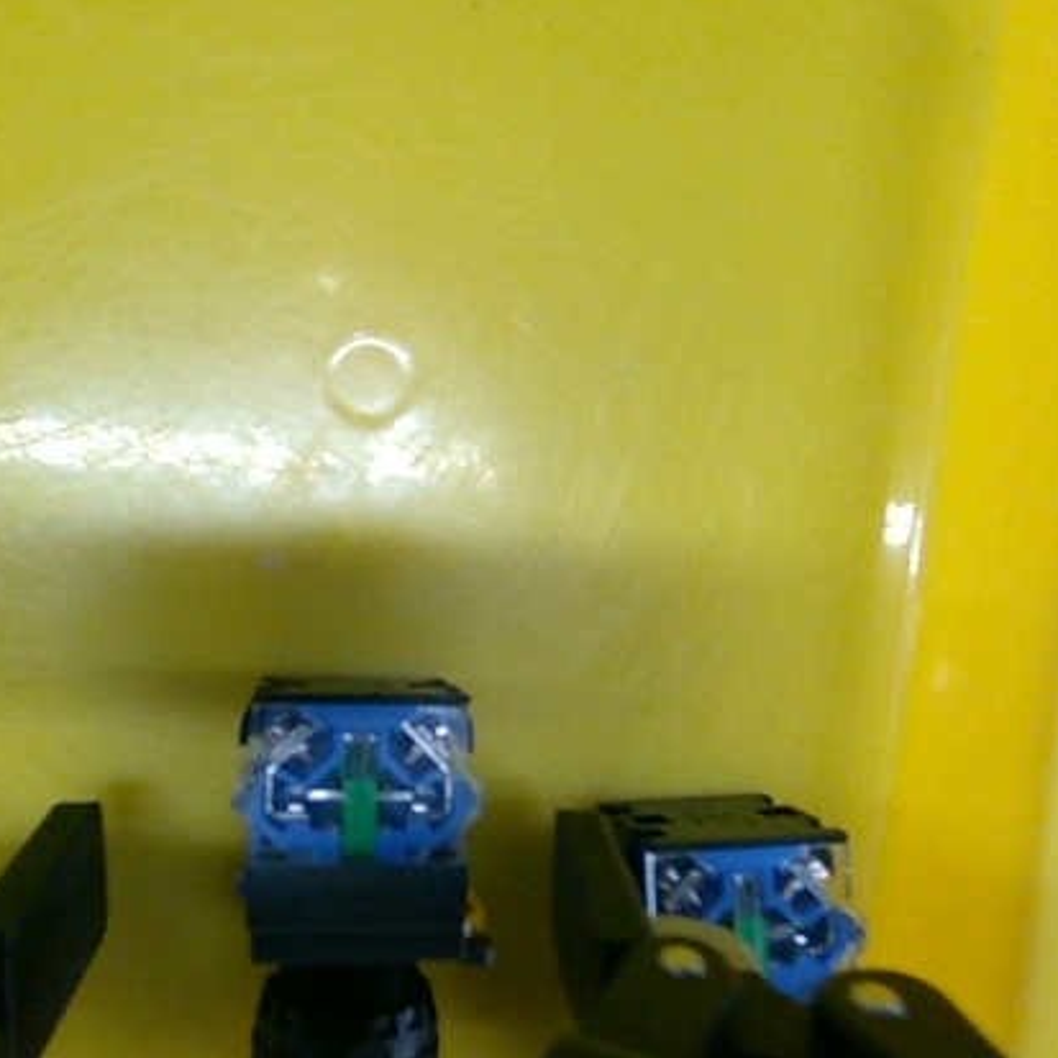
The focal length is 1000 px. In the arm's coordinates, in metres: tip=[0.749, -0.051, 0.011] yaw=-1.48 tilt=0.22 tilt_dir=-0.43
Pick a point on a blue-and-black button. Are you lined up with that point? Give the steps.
Blue-and-black button: pixel (357, 859)
Spot straight below the gripper: (336, 851)
Error right in the picture ≈ 0.002 m
Error up in the picture ≈ 0.004 m
Picture right, in the arm's axes = (cos(yaw), sin(yaw)) = (cos(-1.48), sin(-1.48)) = (0.091, -0.996)
Picture up, in the arm's axes = (-sin(yaw), cos(yaw)) = (0.996, 0.091)
Move = error right · picture right + error up · picture up = 0.002 · (0.091, -0.996) + 0.004 · (0.996, 0.091) = (0.004, -0.002) m
Goal = tip + move = (0.749, -0.051) + (0.004, -0.002) = (0.753, -0.053) m
Distance to move = √(0.004² + (-0.002)²) = 0.004 m
Lined up (within 0.02 m)? 0.004 < 0.02, so yes
